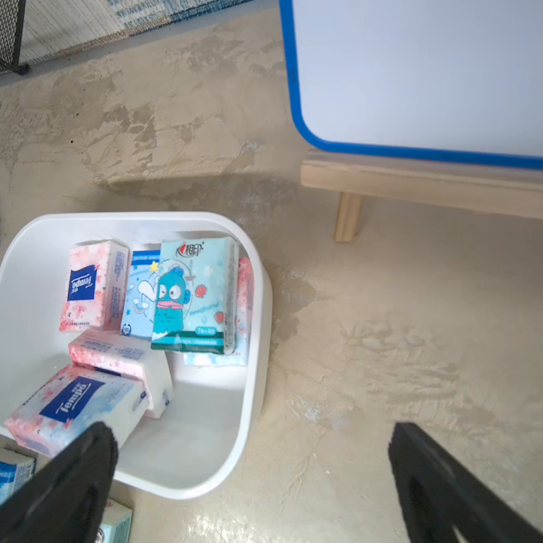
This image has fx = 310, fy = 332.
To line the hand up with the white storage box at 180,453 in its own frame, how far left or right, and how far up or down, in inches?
Left 2.0 inches, then down 4.4 inches

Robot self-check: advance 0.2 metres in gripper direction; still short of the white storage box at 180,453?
No

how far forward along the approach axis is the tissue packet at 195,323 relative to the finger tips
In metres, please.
0.102 metres

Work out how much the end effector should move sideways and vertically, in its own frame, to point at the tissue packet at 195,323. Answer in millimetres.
Left 39 millimetres, then down 32 millimetres

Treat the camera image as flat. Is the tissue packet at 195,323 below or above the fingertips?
Above

